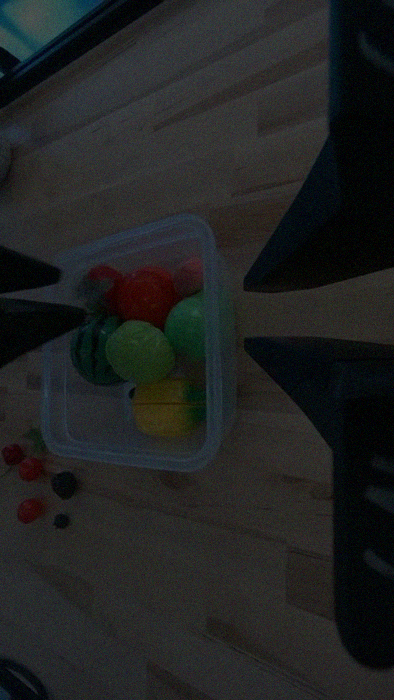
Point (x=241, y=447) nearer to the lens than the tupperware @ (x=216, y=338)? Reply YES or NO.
NO

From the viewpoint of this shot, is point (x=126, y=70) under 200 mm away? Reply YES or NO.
NO

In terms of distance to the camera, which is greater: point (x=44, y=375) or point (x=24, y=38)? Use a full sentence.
Comparing point (x=44, y=375) with point (x=24, y=38), the object at greater depth is point (x=24, y=38).

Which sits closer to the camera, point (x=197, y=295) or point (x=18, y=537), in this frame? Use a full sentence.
Comparing how far point (x=197, y=295) and point (x=18, y=537) are from the camera, the nearer is point (x=197, y=295).

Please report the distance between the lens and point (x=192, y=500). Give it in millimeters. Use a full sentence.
The image puts point (x=192, y=500) at a depth of 298 mm.

